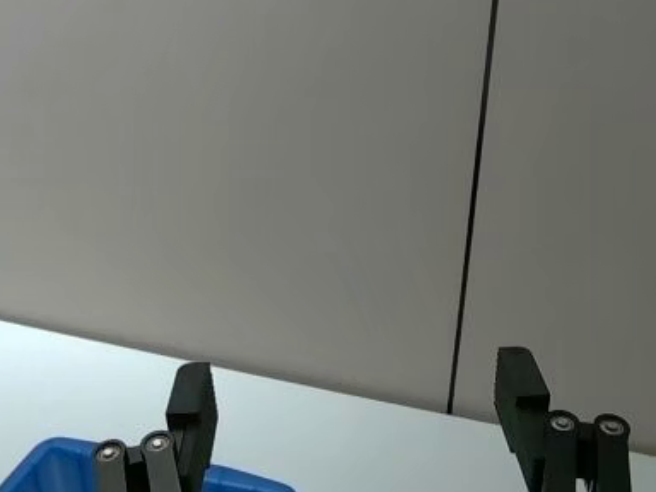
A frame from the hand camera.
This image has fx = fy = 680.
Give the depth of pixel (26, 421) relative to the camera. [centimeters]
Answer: 56.9 cm.
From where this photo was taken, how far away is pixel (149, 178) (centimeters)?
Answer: 58.4 cm.
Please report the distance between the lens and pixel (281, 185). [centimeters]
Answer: 55.0 cm.
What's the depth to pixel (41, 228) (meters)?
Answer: 0.643 m.
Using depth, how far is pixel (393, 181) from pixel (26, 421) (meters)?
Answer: 0.363 m.
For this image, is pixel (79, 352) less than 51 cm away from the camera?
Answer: No.
